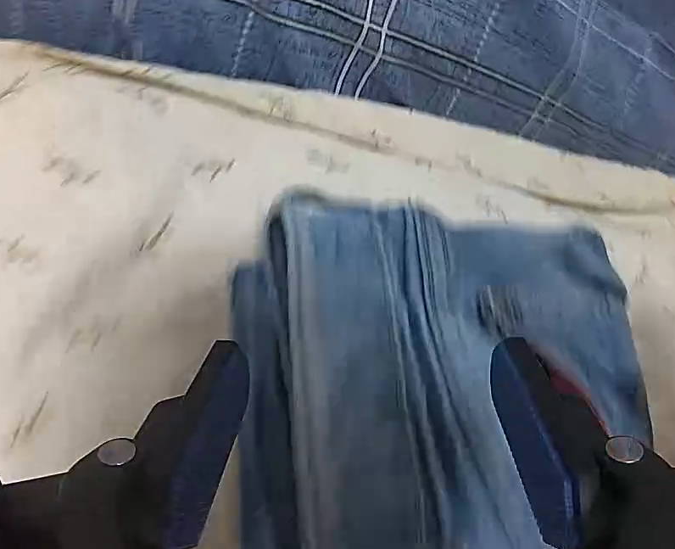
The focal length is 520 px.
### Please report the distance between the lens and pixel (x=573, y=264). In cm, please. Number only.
33

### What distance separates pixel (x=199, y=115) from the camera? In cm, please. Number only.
33

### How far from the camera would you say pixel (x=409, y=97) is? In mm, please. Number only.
383

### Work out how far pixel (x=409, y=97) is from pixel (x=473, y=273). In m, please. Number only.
0.17

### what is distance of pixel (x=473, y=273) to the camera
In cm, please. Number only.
29

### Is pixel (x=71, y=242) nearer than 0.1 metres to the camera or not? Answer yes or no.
no

